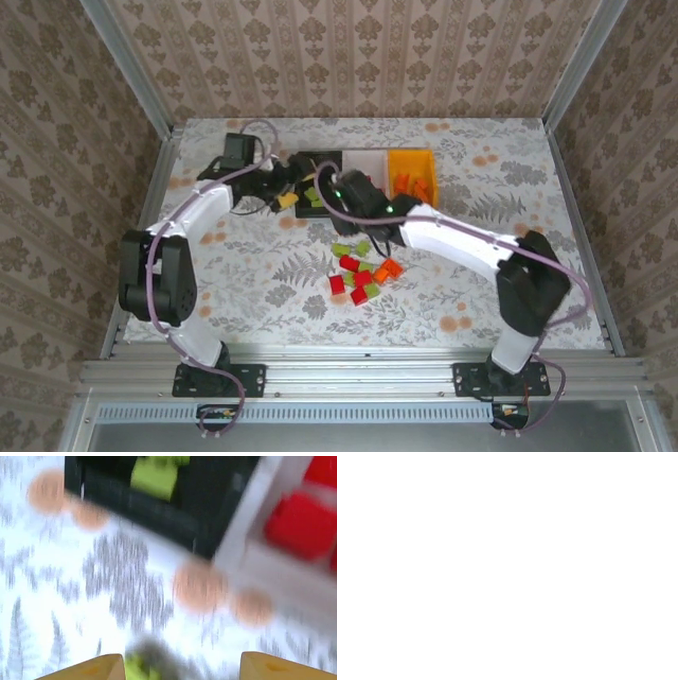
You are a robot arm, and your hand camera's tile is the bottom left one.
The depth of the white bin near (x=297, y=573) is 19 cm.
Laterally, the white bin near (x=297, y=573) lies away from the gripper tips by 7 cm to the right.
